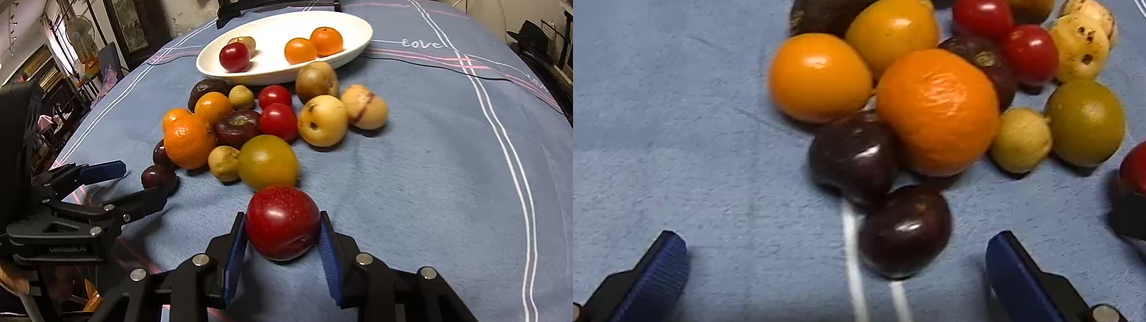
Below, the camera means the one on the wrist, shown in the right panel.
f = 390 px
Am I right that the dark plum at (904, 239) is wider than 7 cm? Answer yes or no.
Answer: no
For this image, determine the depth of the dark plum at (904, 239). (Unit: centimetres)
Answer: approx. 10.7 cm
